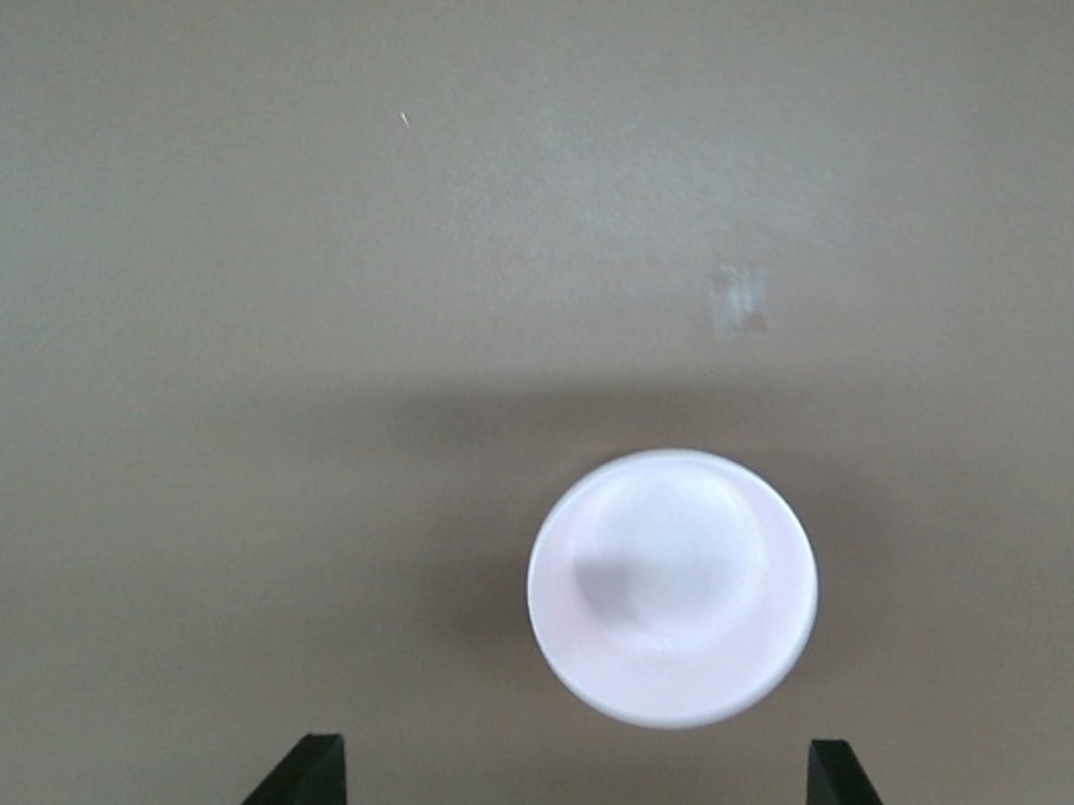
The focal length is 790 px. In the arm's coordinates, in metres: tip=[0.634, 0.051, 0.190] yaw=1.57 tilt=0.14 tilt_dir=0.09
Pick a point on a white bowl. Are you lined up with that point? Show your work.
White bowl: pixel (670, 565)
Where the gripper would land: (600, 497)
Offset right in the image ~ 0.032 m
Offset up in the image ~ -0.034 m
Image right, in the arm's axes = (cos(yaw), sin(yaw)) = (cos(1.57), sin(1.57)) = (0.001, 1.000)
Image up, in the arm's axes = (-sin(yaw), cos(yaw)) = (-1.000, 0.001)
Move = offset right * image right + offset up * image up = 0.032 * (0.001, 1.000) + (-0.034) * (-1.000, 0.001) = (0.034, 0.032) m
New position = tip + move = (0.634, 0.051) + (0.034, 0.032) = (0.668, 0.083) m
Distance to move = sqrt(0.034**2 + 0.032**2) = 0.047 m
Lined up (within 0.02 m)? 0.047 >= 0.02, so no
